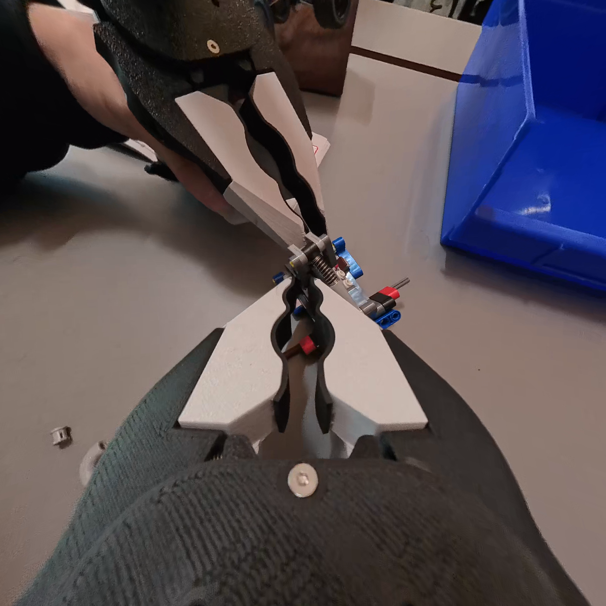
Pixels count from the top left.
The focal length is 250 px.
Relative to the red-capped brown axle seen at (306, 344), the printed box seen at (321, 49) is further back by 90 millimetres.
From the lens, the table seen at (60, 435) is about 141 millimetres away.
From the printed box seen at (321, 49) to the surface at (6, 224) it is 320 millimetres.
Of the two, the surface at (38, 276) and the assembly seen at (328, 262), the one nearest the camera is the assembly seen at (328, 262).
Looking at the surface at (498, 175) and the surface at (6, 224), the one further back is the surface at (6, 224).
